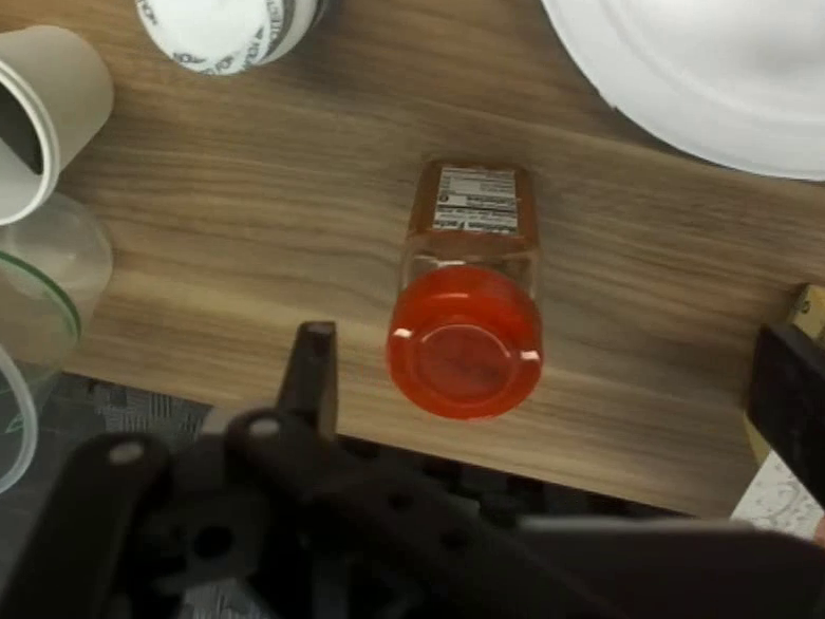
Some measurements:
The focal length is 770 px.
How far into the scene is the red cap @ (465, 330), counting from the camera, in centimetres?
20.8
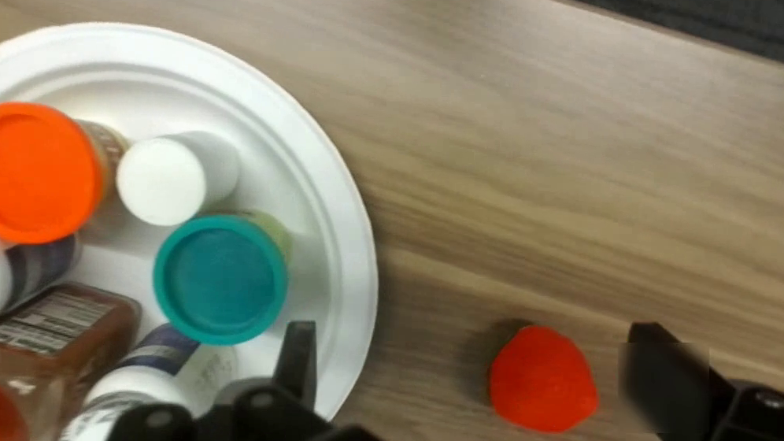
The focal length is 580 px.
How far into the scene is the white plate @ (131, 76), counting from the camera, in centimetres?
24.2
